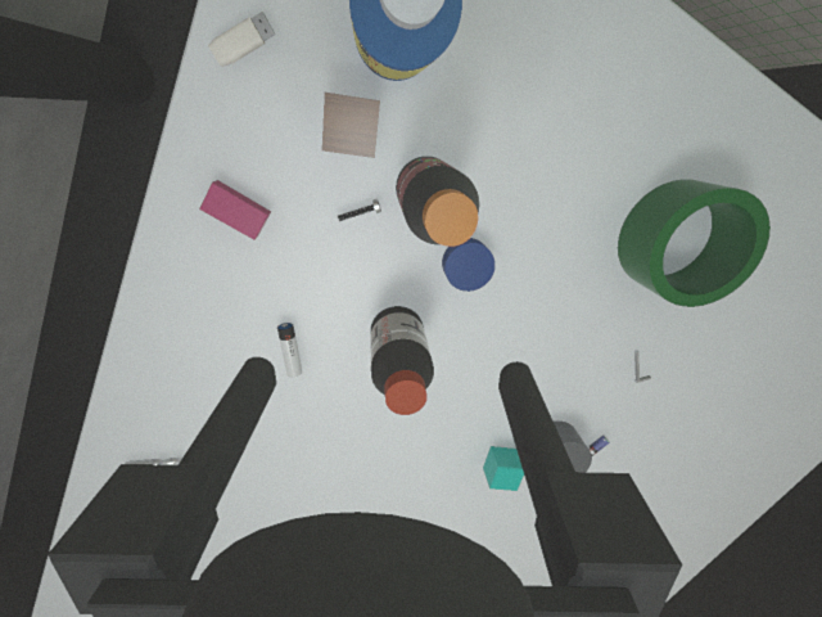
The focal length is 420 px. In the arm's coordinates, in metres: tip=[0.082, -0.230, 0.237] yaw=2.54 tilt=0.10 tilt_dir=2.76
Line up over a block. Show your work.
Block: at (349, 125)
Going straight down, the gripper lands at: (377, 239)
Error right in the picture ≈ -0.018 m
Error up in the picture ≈ 0.088 m
Picture right, in the arm's axes = (cos(yaw), sin(yaw)) = (cos(2.54), sin(2.54)) = (-0.824, 0.566)
Picture up, in the arm's axes = (-sin(yaw), cos(yaw)) = (-0.566, -0.824)
Move = error right × picture right + error up × picture up = -0.018 × (-0.824, 0.566) + 0.088 × (-0.566, -0.824) = (-0.035, -0.083) m
Goal = tip + move = (0.082, -0.230) + (-0.035, -0.083) = (0.047, -0.313) m
Distance to move = √((-0.035)² + (-0.083)²) = 0.090 m
Lined up already (within 0.02 m)? 0.090 ≥ 0.02, so no
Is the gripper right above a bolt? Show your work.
Bolt: at (360, 211)
Going straight down, the gripper lands at: (377, 239)
Error right in the picture ≈ -0.013 m
Error up in the picture ≈ 0.025 m
Picture right, in the arm's axes = (cos(yaw), sin(yaw)) = (cos(2.54), sin(2.54)) = (-0.824, 0.566)
Picture up, in the arm's axes = (-sin(yaw), cos(yaw)) = (-0.566, -0.824)
Move = error right × picture right + error up × picture up = -0.013 × (-0.824, 0.566) + 0.025 × (-0.566, -0.824) = (-0.003, -0.028) m
Goal = tip + move = (0.082, -0.230) + (-0.003, -0.028) = (0.079, -0.258) m
Distance to move = √((-0.003)² + (-0.028)²) = 0.028 m
Lined up (within 0.02 m)? 0.028 ≥ 0.02, so no
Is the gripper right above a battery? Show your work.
Battery: at (289, 350)
Going straight down, the gripper lands at: (377, 239)
Error right in the picture ≈ -0.080 m
Error up in the picture ≈ -0.096 m
Picture right, in the arm's axes = (cos(yaw), sin(yaw)) = (cos(2.54), sin(2.54)) = (-0.824, 0.566)
Picture up, in the arm's axes = (-sin(yaw), cos(yaw)) = (-0.566, -0.824)
Move = error right × picture right + error up × picture up = -0.080 × (-0.824, 0.566) + (-0.096) × (-0.566, -0.824) = (0.120, 0.034) m
Goal = tip + move = (0.082, -0.230) + (0.120, 0.034) = (0.202, -0.196) m
Distance to move = √(0.120² + 0.034²) = 0.125 m
Lined up (within 0.02 m)? 0.125 ≥ 0.02, so no
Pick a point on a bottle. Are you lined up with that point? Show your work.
Bottle: at (438, 201)
Going straight down, the gripper lands at: (377, 239)
Error right in the picture ≈ 0.031 m
Error up in the picture ≈ 0.053 m
Picture right, in the arm's axes = (cos(yaw), sin(yaw)) = (cos(2.54), sin(2.54)) = (-0.824, 0.566)
Picture up, in the arm's axes = (-sin(yaw), cos(yaw)) = (-0.566, -0.824)
Move = error right × picture right + error up × picture up = 0.031 × (-0.824, 0.566) + 0.053 × (-0.566, -0.824) = (-0.056, -0.026) m
Goal = tip + move = (0.082, -0.230) + (-0.056, -0.026) = (0.026, -0.256) m
Distance to move = √((-0.056)² + (-0.026)²) = 0.062 m
Lined up (within 0.02 m)? 0.062 ≥ 0.02, so no
